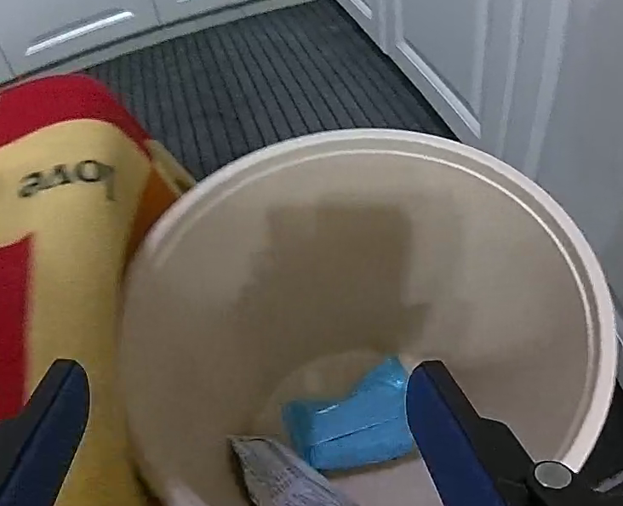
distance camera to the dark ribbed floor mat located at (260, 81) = 117.9 cm
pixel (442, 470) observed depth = 9.7 cm
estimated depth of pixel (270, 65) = 121.6 cm
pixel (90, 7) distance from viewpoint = 121.5 cm
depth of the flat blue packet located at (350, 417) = 43.4 cm
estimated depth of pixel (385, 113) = 104.2 cm
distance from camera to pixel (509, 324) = 35.2 cm
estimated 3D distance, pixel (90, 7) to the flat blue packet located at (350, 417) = 128.0 cm
